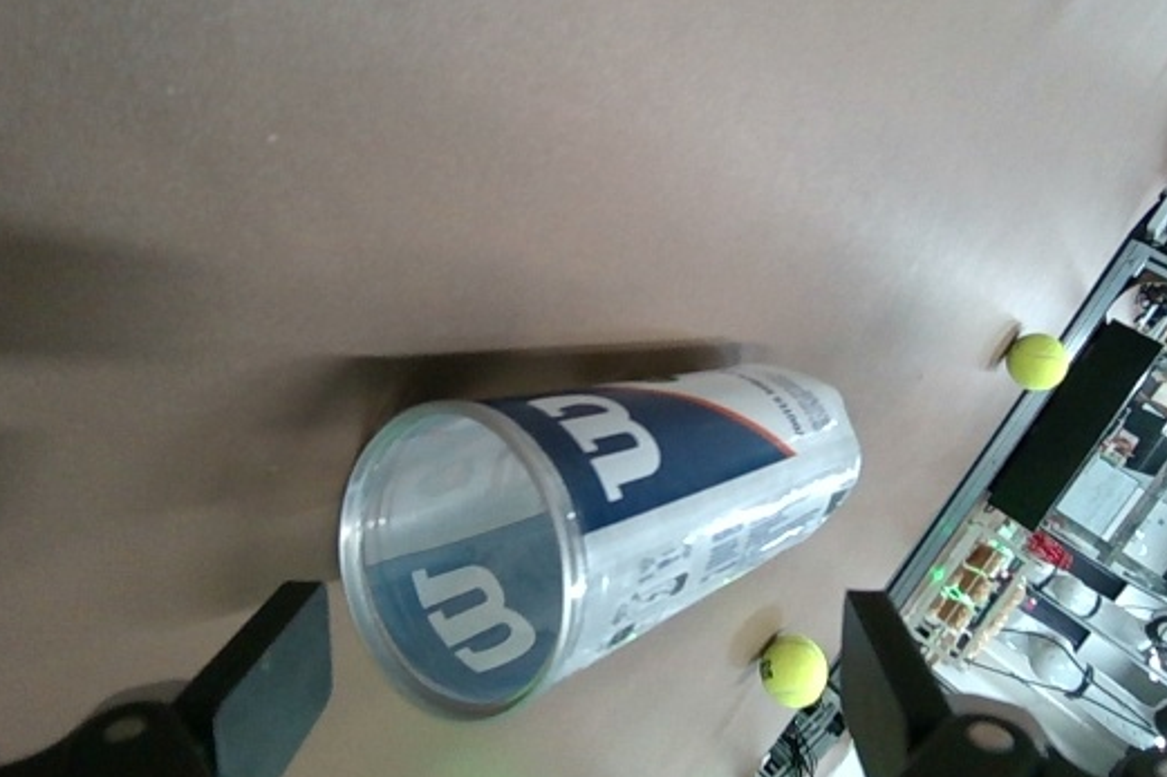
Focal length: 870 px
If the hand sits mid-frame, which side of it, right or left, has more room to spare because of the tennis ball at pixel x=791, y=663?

left

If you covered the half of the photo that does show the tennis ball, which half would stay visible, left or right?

left

